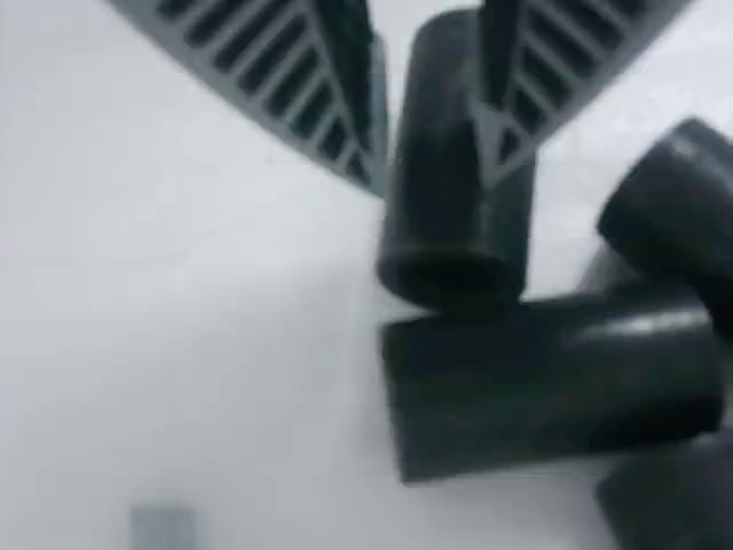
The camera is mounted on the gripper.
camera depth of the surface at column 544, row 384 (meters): 0.125
